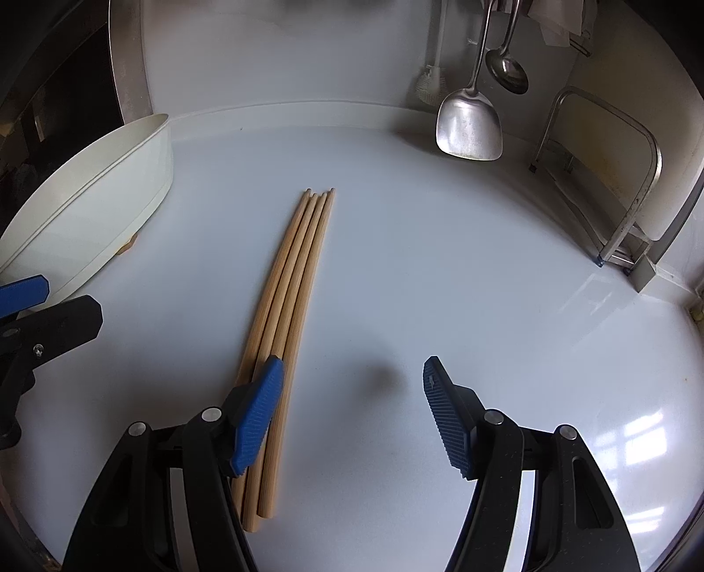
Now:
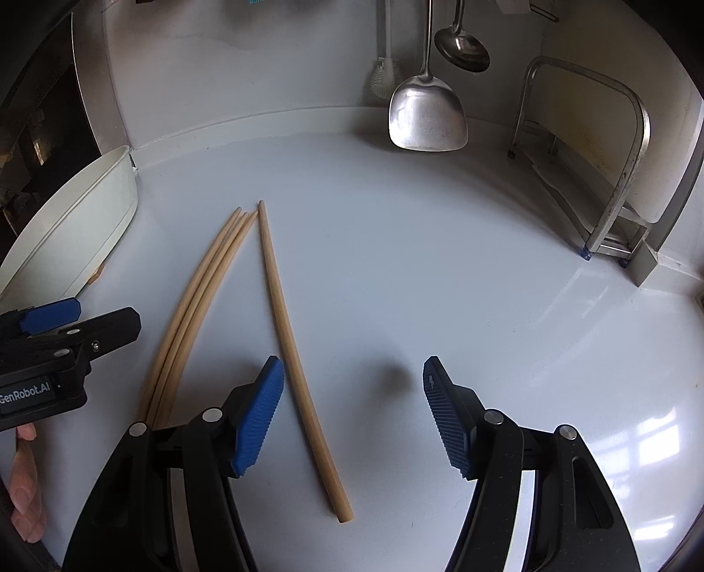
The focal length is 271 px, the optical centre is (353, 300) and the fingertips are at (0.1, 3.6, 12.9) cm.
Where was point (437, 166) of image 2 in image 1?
[471, 172]
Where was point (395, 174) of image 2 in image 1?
[430, 175]
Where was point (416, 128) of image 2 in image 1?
[460, 136]
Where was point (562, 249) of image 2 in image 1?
[579, 256]
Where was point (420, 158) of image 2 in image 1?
[457, 163]
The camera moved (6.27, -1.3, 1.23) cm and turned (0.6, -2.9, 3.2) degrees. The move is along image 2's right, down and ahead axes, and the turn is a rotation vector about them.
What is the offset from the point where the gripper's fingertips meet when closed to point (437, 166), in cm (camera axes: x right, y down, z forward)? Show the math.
In image 1: (471, 172)
Lens distortion: too large to triangulate
Depth ≈ 26.3 cm
Right of the camera ≈ 9.2 cm
Down from the camera ≈ -14.7 cm
Offset = (right, down, depth) - fingertips = (9.2, -14.7, 26.3) - (0.1, 3.6, 12.9) = (9.1, -18.3, 13.4) cm
Would the fingertips close on that exact spot? no
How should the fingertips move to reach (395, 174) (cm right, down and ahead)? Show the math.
In image 1: (430, 175)
Lens distortion: too large to triangulate
Depth ≈ 25.0 cm
Right of the camera ≈ 4.2 cm
Down from the camera ≈ -12.7 cm
Offset = (right, down, depth) - fingertips = (4.2, -12.7, 25.0) - (0.1, 3.6, 12.9) = (4.1, -16.3, 12.1) cm
Would the fingertips close on that exact spot? no
